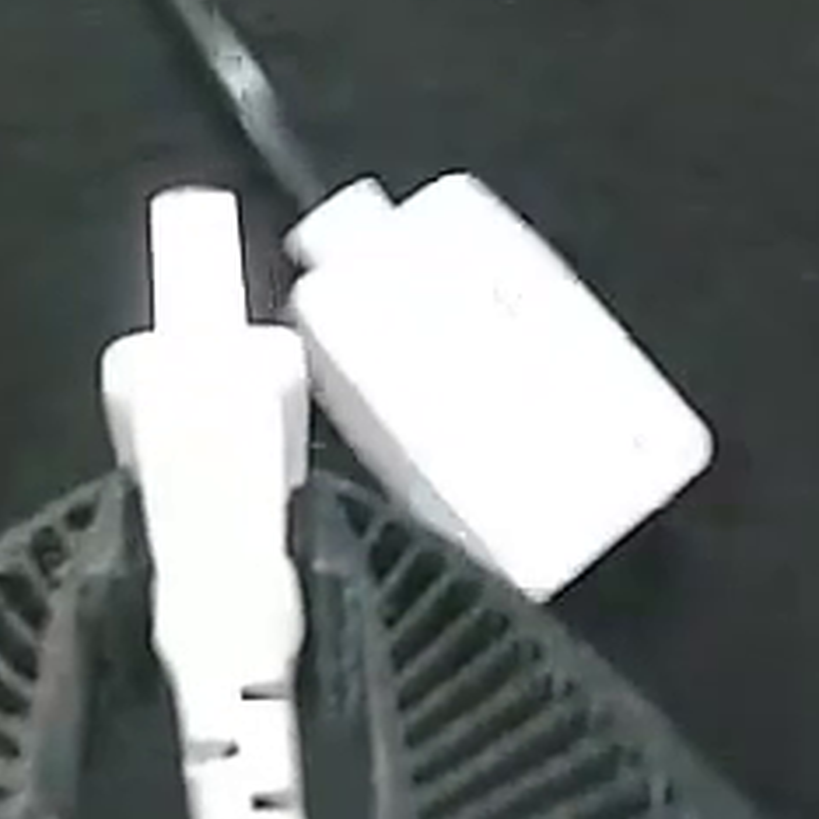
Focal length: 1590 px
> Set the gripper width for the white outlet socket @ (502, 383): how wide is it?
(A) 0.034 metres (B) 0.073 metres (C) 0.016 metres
(A) 0.034 metres
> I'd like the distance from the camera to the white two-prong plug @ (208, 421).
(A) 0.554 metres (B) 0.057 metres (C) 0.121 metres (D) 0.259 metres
(C) 0.121 metres
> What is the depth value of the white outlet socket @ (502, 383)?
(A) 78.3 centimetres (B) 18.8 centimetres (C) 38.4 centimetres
(B) 18.8 centimetres
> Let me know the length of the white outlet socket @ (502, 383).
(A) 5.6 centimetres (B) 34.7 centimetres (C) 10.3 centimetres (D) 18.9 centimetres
(A) 5.6 centimetres
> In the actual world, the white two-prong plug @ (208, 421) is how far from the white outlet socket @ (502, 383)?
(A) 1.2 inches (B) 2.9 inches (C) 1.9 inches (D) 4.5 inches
(B) 2.9 inches
